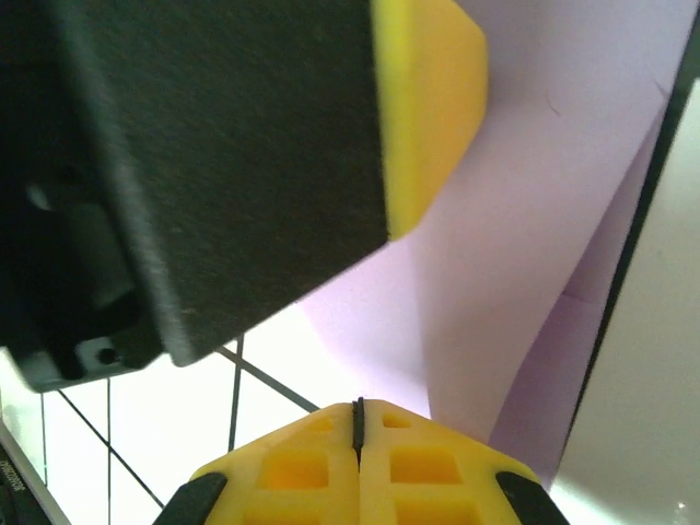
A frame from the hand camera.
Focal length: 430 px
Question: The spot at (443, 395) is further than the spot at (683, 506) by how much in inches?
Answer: 1.1 inches

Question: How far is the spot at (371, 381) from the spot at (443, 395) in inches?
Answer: 0.8 inches

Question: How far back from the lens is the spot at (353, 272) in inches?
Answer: 4.5 inches

